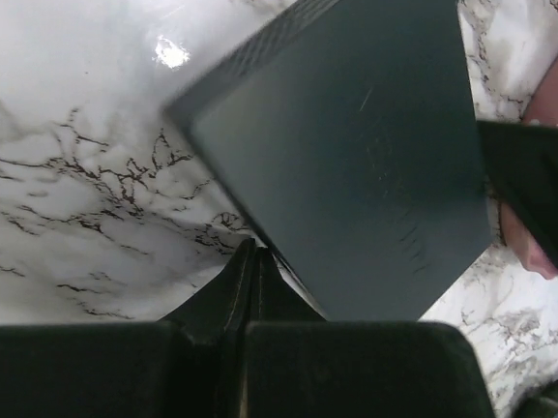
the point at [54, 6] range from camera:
9 cm.
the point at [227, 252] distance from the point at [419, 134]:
8 cm.
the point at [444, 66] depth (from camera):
13 cm.
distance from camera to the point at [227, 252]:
15 cm.
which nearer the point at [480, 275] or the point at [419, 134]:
The point at [419, 134].
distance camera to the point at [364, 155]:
13 cm.
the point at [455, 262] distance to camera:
19 cm.
